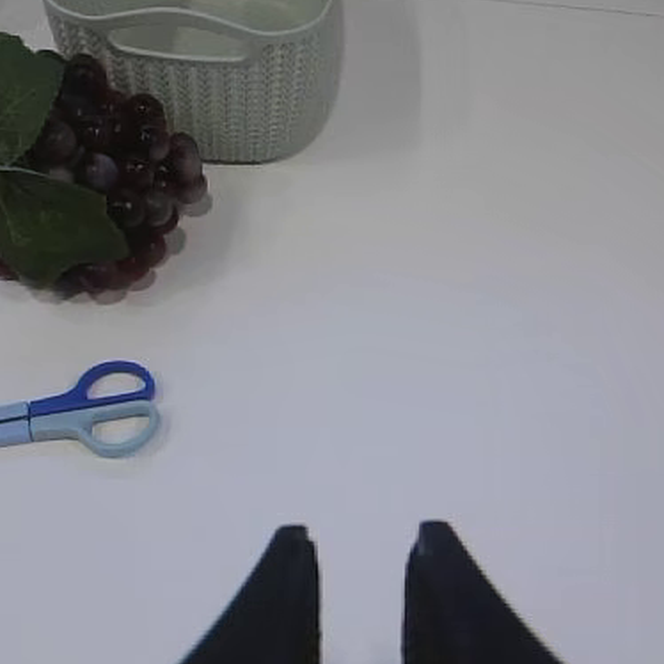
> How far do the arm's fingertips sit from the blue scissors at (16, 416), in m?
0.307 m
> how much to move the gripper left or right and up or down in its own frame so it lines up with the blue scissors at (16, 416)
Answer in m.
0.146 m left; 0.107 m down
